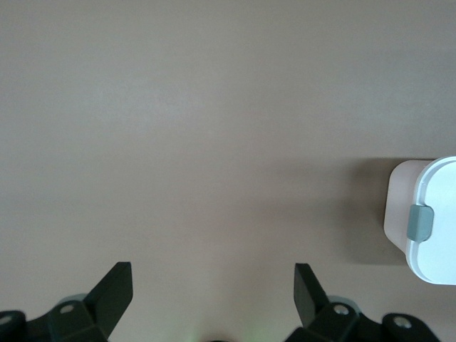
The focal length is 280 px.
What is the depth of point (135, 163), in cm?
61.9
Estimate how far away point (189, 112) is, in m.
0.602
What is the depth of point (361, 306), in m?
0.664
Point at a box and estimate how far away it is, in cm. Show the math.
Location: (427, 228)
Edge pixels: (420, 160), (420, 277)
Apparent span = 277 - 160 = 117 px
True span: about 21.7 cm
Distance from the camera = focal length * true span / apparent span = 280 * 21.7 / 117 = 51.9 cm
